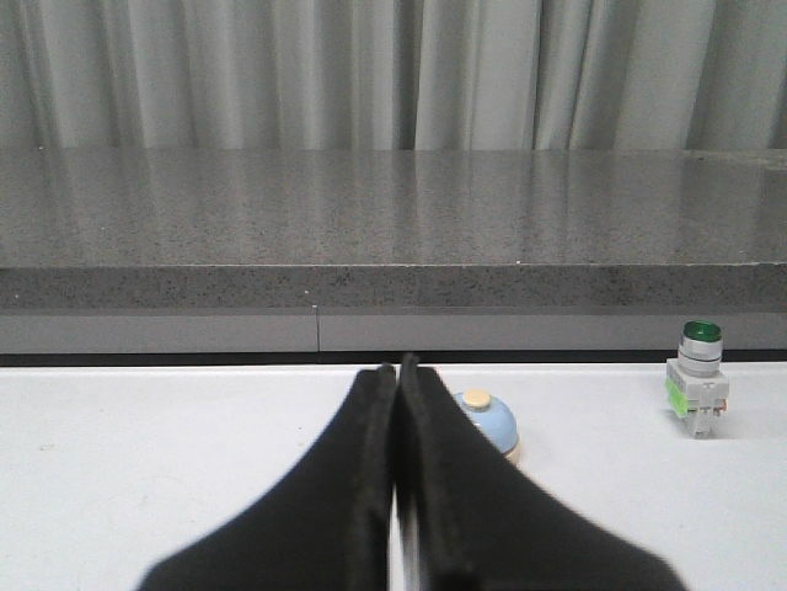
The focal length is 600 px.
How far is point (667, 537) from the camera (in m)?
0.353
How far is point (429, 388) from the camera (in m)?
0.111
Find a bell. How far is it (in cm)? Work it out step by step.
Position in the image: (490, 421)
Opposite edges: (466, 389), (517, 443)
Size in the image = √((517 − 466)² + (443 − 389)²) = 74 px
Real size ≈ 4.9 cm
Distance from the camera = focal length × real size ÷ size in the image = 600 × 4.9 ÷ 74 = 39.7 cm
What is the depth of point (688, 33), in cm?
105.0
